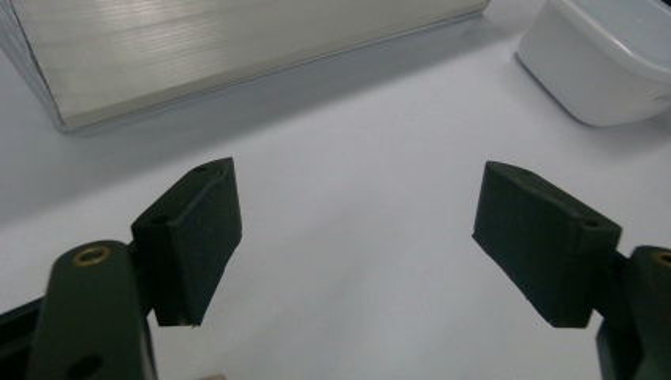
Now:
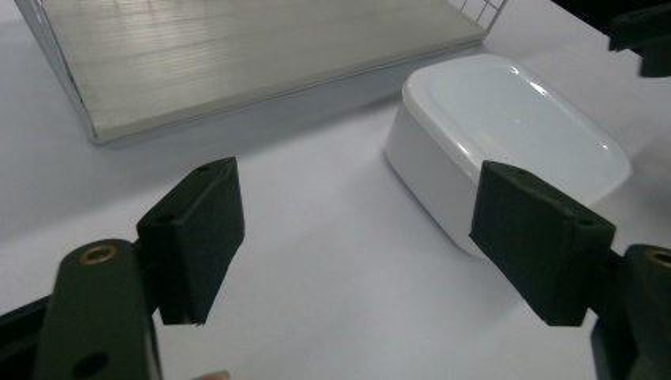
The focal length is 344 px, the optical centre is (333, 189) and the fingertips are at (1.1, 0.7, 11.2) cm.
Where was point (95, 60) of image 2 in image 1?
[60, 41]
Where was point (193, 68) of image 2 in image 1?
[170, 47]
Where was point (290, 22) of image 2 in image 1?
out of view
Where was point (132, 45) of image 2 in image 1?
[102, 23]
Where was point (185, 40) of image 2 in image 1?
[164, 16]
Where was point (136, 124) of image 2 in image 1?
[108, 109]
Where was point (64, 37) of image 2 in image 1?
[26, 15]
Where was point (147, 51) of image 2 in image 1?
[120, 29]
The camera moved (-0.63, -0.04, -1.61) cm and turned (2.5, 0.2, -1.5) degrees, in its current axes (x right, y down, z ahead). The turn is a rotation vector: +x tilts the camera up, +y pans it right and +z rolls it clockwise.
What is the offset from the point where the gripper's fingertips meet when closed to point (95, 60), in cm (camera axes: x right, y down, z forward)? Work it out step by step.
Match in image 1: (60, 41)
Lens distortion: small
With the camera's turn undone = (60, 41) rotated by (-2.5, -0.2, 1.5) degrees = (67, 51)
Shift in x = 67 - 95 = -28 px
Pixels from centre = 67 - 333 = -266 px
Depth = (focal length * move right - pixels from centre * move ahead) / shift = (344 * (-0.63) - (-266) * (-1.61)) / (-28) = (-216.72 - 428.26) / (-28) = -644.98 / (-28) = 23.0 cm
Right of the camera ≈ -16.1 cm
Down from the camera ≈ -8.7 cm
From the fingertips = (right, down, depth) - fingertips = (-16.1, -8.7, 23.0) - (1.1, 0.7, 11.2) = (-17.2, -9.4, 11.8) cm
If I closed now, would that point be between the fingertips? no
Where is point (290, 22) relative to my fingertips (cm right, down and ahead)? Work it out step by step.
Match in image 1: out of view, so can't triangulate
Depth ≈ 31.6 cm
Right of the camera = (x - centre x) * depth / focal length = (290 - 333) * 31.6 / 344 = -3.9 cm
Down from the camera = (y - centre y) * depth / focal length = (22 - 189) * 31.6 / 344 = -15.3 cm
From the fingertips = (right, down, depth) - fingertips = (-3.9, -15.3, 31.6) - (1.1, 0.7, 11.2) = (-5.0, -16.0, 20.4) cm
If I closed now, would that point be between the fingertips? no
